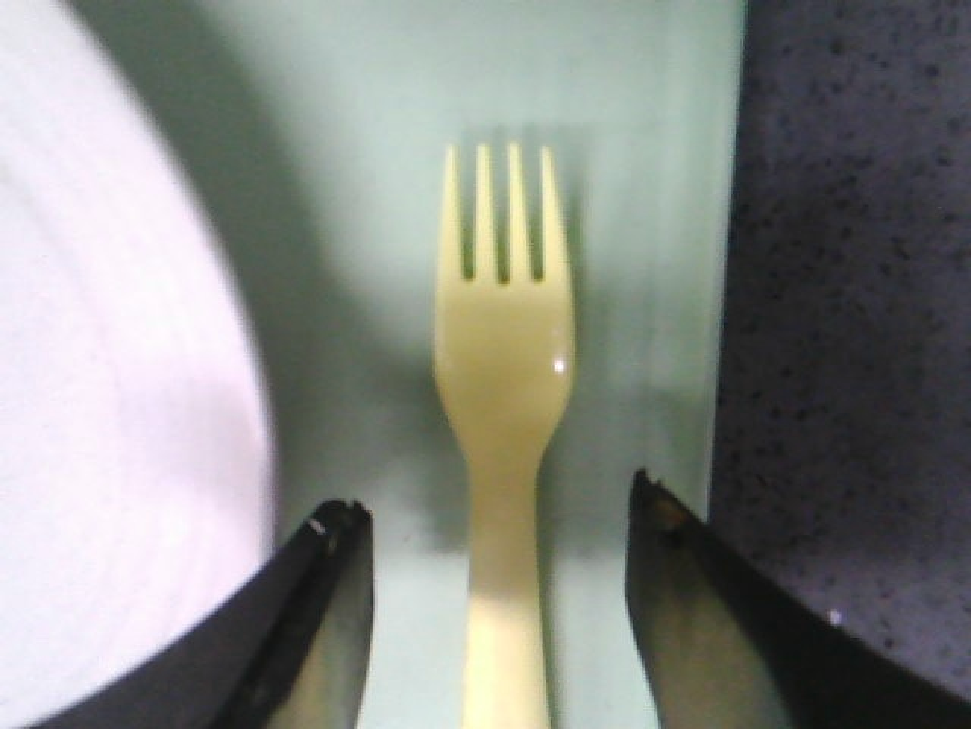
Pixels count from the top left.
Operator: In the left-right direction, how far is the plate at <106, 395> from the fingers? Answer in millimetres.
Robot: 76 millimetres to the left
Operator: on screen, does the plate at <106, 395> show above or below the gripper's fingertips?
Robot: Above
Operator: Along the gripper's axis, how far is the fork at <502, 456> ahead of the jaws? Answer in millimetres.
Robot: 26 millimetres
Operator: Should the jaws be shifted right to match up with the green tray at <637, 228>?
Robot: Yes
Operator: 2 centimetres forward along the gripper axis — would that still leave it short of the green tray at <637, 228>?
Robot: Yes
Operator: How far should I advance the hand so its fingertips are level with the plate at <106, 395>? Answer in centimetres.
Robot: 3.5 centimetres
